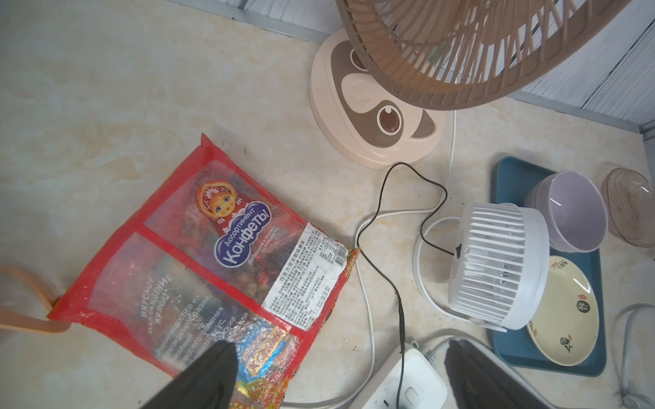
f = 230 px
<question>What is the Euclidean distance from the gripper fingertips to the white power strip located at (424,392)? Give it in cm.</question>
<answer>The white power strip located at (424,392) lies roughly 24.9 cm from the fingertips.</answer>
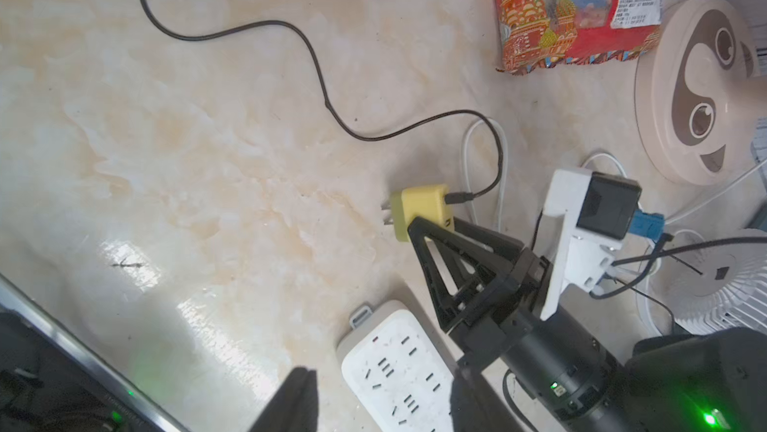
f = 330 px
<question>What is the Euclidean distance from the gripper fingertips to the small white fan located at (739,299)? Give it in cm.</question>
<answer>The small white fan located at (739,299) lies roughly 43.9 cm from the fingertips.</answer>
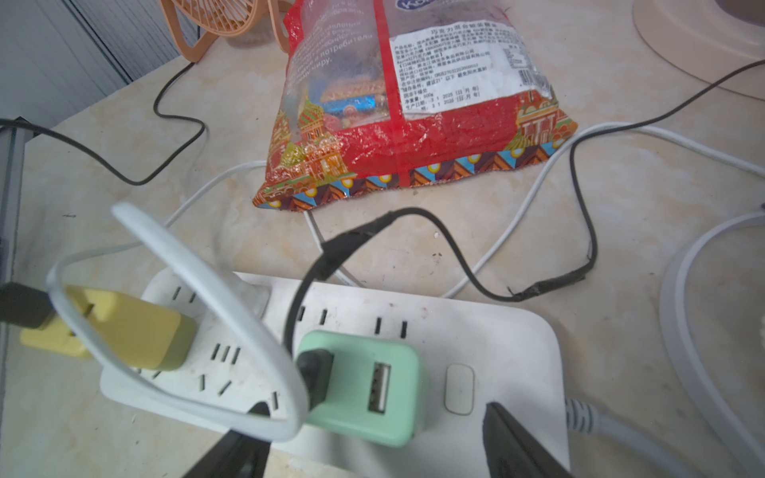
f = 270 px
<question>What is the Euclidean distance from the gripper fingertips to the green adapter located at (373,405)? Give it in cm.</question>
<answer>The green adapter located at (373,405) lies roughly 2.2 cm from the fingertips.</answer>
